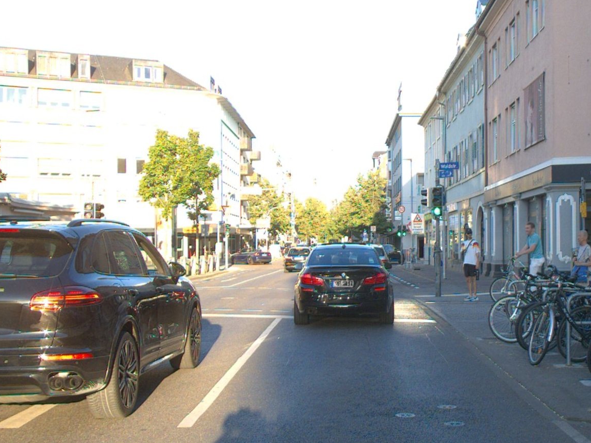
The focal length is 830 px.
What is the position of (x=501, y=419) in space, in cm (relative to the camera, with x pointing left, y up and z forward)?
(-180, -166, 710)

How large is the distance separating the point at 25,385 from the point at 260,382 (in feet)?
11.0

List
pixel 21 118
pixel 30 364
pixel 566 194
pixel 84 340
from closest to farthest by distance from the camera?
pixel 30 364 → pixel 84 340 → pixel 566 194 → pixel 21 118

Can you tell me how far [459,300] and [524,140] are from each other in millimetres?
10365

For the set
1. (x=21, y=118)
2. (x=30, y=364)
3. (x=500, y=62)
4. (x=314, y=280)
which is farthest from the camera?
(x=21, y=118)

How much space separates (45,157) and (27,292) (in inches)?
3030

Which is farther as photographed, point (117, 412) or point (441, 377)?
point (441, 377)

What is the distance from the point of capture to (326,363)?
1048cm

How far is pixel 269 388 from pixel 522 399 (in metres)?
2.65

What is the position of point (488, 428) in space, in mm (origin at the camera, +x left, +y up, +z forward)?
(-1586, -1625, 6648)

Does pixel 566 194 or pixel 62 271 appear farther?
pixel 566 194

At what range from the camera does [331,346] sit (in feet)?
40.3

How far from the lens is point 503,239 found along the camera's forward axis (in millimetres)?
35444

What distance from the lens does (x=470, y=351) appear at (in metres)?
11.4

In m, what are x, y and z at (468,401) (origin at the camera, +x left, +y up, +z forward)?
(-1.70, -1.68, 7.95)

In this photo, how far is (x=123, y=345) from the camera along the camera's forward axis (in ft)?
23.4

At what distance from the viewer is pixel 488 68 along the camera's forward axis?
37.7 meters

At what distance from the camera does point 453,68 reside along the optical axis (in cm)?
4681

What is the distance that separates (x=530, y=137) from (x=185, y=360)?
21.8m

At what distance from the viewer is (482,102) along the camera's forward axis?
39.3 meters

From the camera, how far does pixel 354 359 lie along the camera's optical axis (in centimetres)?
1068

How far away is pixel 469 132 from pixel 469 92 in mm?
2053

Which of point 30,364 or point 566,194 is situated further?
point 566,194
